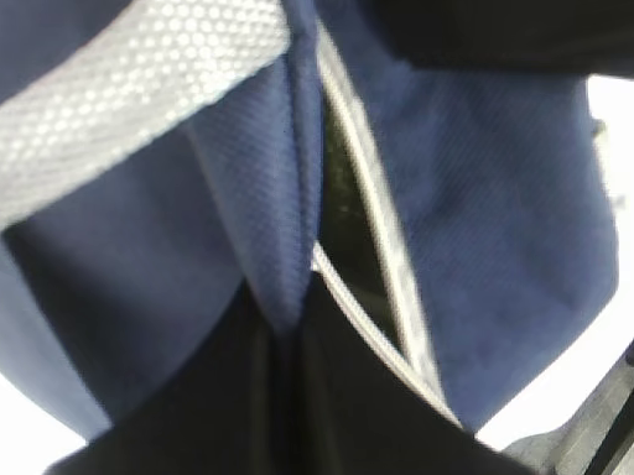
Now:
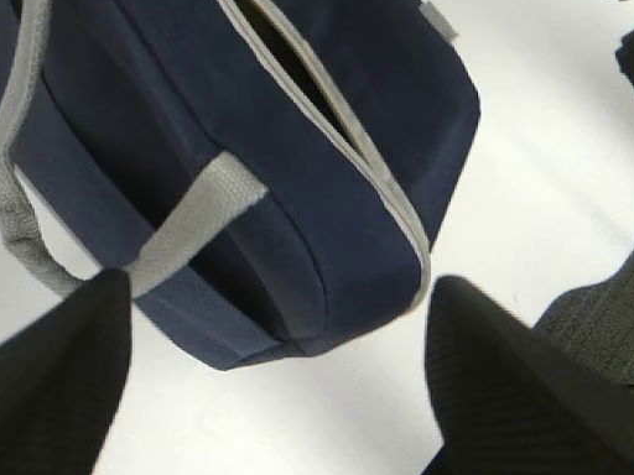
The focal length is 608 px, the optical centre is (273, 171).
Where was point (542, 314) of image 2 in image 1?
hidden
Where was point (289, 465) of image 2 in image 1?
out of view
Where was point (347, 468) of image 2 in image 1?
out of view
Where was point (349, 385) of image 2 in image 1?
out of view
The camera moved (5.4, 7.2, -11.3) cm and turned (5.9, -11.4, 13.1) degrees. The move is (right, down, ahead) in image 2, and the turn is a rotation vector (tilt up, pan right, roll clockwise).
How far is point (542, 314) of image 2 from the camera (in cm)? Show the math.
Same point in image 1: hidden, so can't triangulate
Estimated depth: about 44.6 cm
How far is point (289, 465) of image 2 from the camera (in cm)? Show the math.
Same point in image 1: out of view, so can't triangulate
Estimated depth: about 38.1 cm
